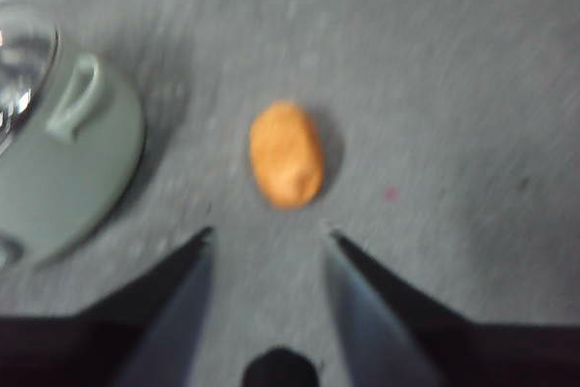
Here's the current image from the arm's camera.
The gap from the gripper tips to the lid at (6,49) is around 0.440 meters.
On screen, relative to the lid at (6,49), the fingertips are lower.
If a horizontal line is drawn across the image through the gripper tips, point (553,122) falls above it.
